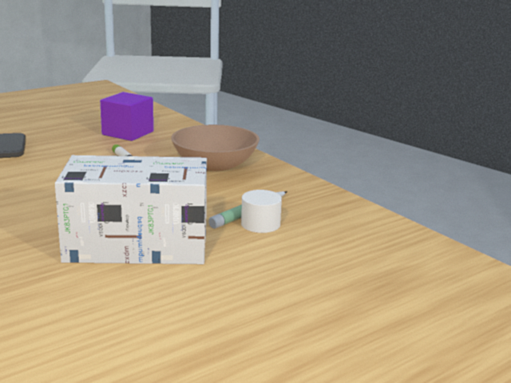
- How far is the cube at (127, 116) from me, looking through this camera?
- 88.9 cm
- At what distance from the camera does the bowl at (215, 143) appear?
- 86.4 cm
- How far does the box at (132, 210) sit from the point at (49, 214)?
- 14.6 cm
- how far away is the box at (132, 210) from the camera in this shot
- 58.2 cm
